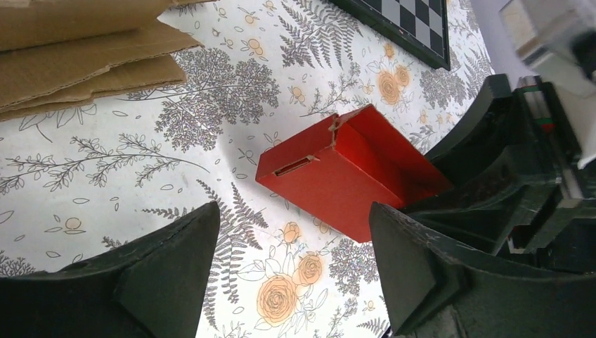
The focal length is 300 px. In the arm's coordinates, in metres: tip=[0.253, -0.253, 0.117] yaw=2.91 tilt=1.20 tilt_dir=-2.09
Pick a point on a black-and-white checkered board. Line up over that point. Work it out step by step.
Black-and-white checkered board: pixel (419, 20)
Where the gripper would land: (215, 222)
Gap right in the image ≈ 0.264 m
Gap up in the image ≈ 0.290 m
Image right, in the arm's axes = (cos(yaw), sin(yaw)) = (cos(2.91), sin(2.91)) = (-0.973, 0.230)
Image up, in the arm's axes = (-sin(yaw), cos(yaw)) = (-0.230, -0.973)
Move = gap right × image right + gap up × image up = 0.264 × (-0.973, 0.230) + 0.290 × (-0.230, -0.973) = (-0.324, -0.221) m
New position = tip + move = (0.253, -0.253) + (-0.324, -0.221) = (-0.071, -0.474) m
Distance to move = √((-0.324)² + (-0.221)²) = 0.392 m
Already lined up (within 0.02 m)? 0.392 ≥ 0.02, so no
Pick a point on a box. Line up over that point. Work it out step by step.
Box: pixel (346, 165)
Where the gripper would land: (215, 222)
Gap right in the image ≈ 0.043 m
Gap up in the image ≈ 0.032 m
Image right, in the arm's axes = (cos(yaw), sin(yaw)) = (cos(2.91), sin(2.91)) = (-0.973, 0.230)
Image up, in the arm's axes = (-sin(yaw), cos(yaw)) = (-0.230, -0.973)
Move = gap right × image right + gap up × image up = 0.043 × (-0.973, 0.230) + 0.032 × (-0.230, -0.973) = (-0.049, -0.021) m
New position = tip + move = (0.253, -0.253) + (-0.049, -0.021) = (0.204, -0.274) m
Distance to move = √((-0.049)² + (-0.021)²) = 0.053 m
Already lined up (within 0.02 m)? 0.053 ≥ 0.02, so no
